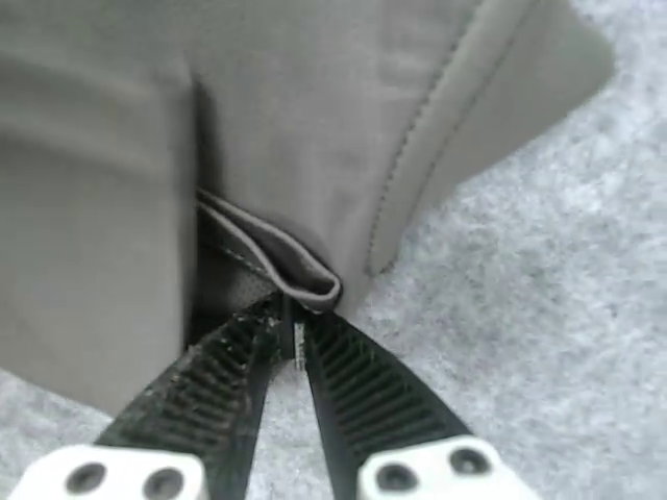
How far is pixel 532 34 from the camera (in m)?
0.088

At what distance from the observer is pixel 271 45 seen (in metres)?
0.098

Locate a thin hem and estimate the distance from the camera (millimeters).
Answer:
(303,282), 119 millimeters

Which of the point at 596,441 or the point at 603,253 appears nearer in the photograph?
the point at 603,253

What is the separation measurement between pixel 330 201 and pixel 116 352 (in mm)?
76

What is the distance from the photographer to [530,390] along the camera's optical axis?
131mm

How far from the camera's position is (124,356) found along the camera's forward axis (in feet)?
0.439

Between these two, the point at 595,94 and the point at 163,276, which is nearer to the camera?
the point at 595,94

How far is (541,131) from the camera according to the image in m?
0.097

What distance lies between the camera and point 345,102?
0.102m

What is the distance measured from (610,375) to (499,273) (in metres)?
0.046

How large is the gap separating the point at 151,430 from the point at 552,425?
11.2 centimetres

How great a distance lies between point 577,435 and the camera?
0.139 metres

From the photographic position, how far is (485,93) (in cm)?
9.4

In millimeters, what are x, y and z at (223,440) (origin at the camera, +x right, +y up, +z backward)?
(-18, -35, -84)

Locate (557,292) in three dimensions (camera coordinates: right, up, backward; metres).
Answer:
(0.056, -0.012, -0.116)

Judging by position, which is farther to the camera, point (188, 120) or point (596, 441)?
point (596, 441)
